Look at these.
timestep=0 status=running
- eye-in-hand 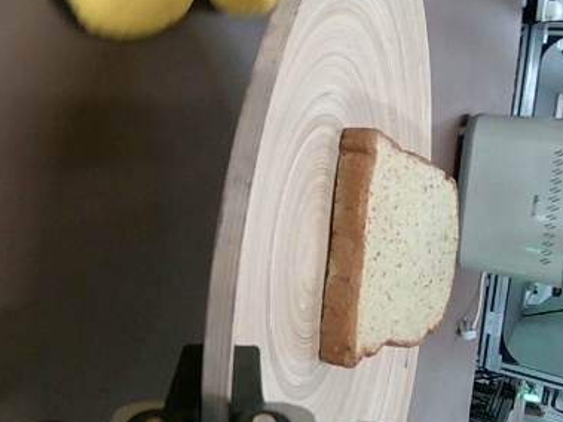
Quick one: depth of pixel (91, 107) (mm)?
230
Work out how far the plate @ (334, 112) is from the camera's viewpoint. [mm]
261
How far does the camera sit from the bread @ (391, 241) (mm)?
294
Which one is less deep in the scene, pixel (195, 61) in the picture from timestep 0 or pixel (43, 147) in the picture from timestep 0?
pixel (43, 147) in the picture from timestep 0
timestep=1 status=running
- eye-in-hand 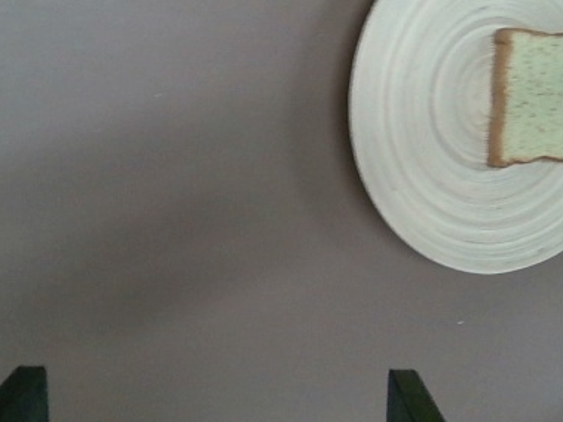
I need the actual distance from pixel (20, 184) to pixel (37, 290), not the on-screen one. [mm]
78
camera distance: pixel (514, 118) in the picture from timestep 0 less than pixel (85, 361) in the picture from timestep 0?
no
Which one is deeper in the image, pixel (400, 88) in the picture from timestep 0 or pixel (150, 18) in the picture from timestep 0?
pixel (400, 88) in the picture from timestep 0
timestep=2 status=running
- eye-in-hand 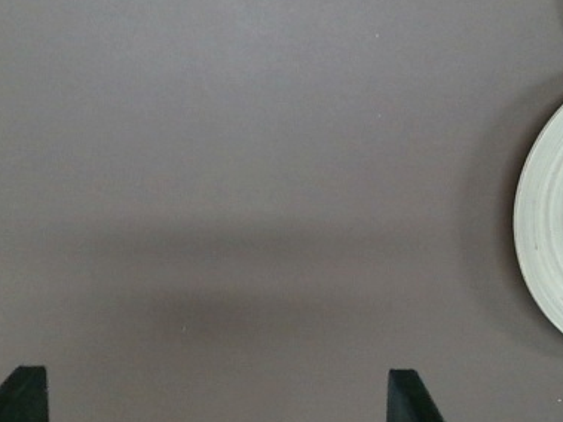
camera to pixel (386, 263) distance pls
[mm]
577
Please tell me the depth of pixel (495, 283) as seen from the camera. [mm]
587
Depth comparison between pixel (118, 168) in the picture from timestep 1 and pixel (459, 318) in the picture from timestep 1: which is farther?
pixel (459, 318) in the picture from timestep 1
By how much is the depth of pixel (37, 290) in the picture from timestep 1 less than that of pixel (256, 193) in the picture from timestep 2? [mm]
144
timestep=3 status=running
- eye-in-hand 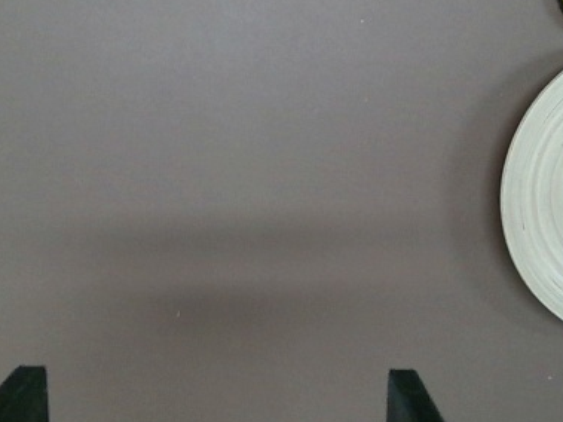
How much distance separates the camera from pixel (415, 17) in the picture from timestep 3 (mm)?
541
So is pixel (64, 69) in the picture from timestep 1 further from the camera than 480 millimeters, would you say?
no
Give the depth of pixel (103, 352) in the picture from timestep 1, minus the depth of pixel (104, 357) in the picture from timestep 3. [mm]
-149
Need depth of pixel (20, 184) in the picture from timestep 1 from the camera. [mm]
390
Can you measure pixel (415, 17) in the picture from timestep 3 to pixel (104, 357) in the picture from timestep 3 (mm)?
456
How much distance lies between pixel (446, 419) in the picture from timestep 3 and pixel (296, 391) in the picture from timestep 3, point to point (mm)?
160
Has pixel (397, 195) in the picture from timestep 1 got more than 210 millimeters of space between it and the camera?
yes
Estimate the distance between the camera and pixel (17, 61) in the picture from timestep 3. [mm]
529
